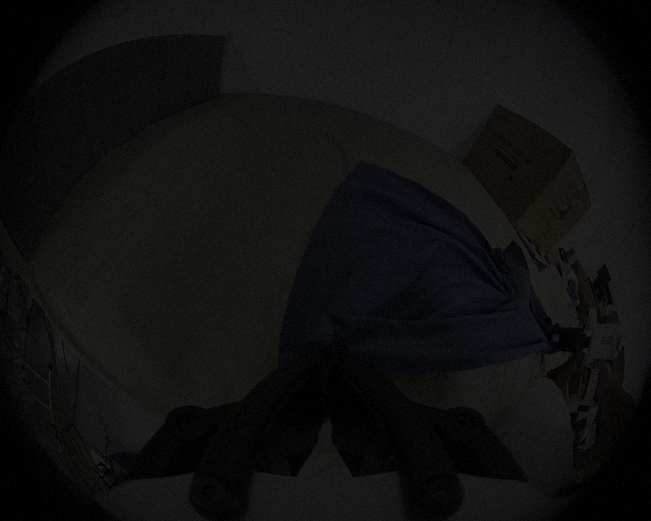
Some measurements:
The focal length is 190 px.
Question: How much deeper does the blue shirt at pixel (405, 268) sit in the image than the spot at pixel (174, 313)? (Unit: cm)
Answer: 8.3 centimeters

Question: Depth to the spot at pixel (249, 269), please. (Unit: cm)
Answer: 18.6 centimeters

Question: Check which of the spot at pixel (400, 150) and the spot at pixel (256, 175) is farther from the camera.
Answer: The spot at pixel (400, 150)

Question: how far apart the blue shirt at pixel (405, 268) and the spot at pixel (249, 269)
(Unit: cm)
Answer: 18.0 centimeters

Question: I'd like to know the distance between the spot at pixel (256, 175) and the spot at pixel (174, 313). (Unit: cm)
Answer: 23.0 centimeters

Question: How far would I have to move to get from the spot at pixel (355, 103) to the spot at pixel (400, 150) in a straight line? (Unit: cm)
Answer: 53.9 centimeters

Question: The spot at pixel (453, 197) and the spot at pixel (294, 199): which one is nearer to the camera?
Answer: The spot at pixel (294, 199)

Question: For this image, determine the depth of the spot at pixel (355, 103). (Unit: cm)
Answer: 78.9 centimeters

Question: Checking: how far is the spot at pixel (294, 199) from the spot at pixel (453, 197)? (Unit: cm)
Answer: 44.1 centimeters

